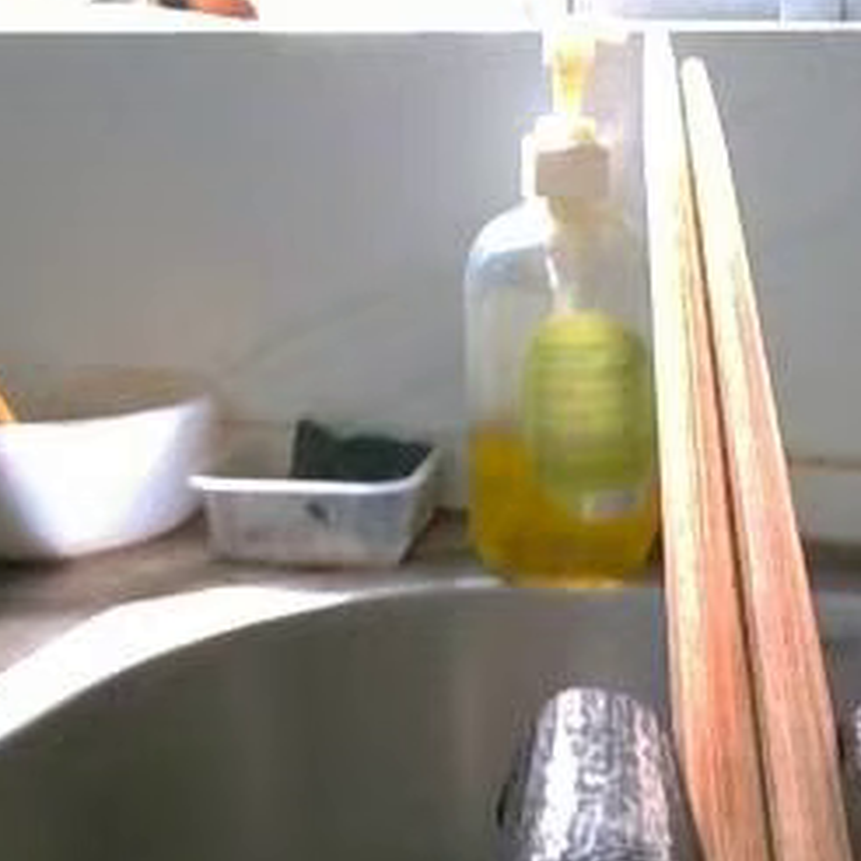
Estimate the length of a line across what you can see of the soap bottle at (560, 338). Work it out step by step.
Actual span ≈ 18.5 cm
Edges: (554, 37), (565, 583)
Span in pixels = √((565 - 554)² + (583 - 37)²) = 546 px
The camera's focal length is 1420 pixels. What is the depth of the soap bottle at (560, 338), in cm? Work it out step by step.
Depth = focal length × actual span / span in pixels = 1420 × 18.5 / 546 = 48.1 cm
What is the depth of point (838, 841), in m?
0.086
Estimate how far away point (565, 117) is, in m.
0.478
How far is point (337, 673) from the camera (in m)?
0.486
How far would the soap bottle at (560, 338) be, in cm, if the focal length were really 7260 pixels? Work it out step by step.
Depth = focal length × actual span / span in pixels = 7260 × 18.5 / 546 = 246.0 cm
